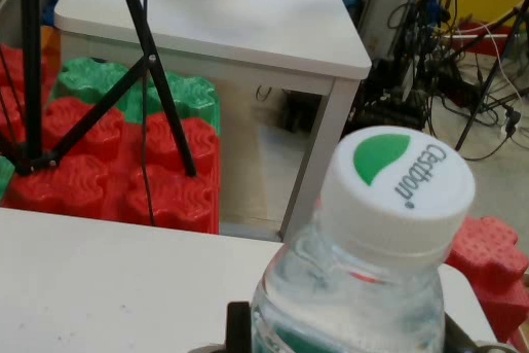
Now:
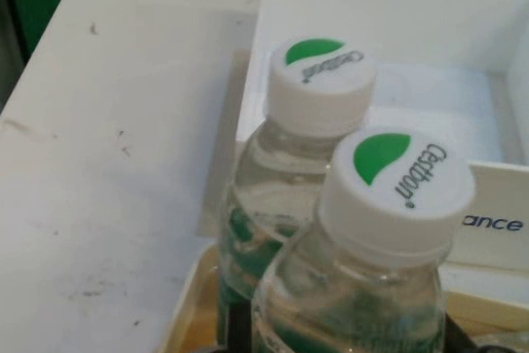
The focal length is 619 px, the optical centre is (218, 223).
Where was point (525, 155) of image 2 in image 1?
out of view
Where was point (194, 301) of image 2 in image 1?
out of view
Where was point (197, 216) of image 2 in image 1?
out of view
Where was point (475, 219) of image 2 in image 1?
out of view
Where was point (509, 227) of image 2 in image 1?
out of view
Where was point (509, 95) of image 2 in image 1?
out of view
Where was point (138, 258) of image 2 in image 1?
out of view
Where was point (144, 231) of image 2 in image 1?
out of view
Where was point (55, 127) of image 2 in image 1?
out of view
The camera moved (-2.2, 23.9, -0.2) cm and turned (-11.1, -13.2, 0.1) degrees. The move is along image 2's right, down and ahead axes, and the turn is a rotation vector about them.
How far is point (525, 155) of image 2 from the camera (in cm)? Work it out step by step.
Same point in image 1: out of view, so can't triangulate
Depth ≈ 42.7 cm
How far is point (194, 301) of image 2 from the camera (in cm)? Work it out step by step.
Same point in image 1: out of view, so can't triangulate
Depth ≈ 34.0 cm
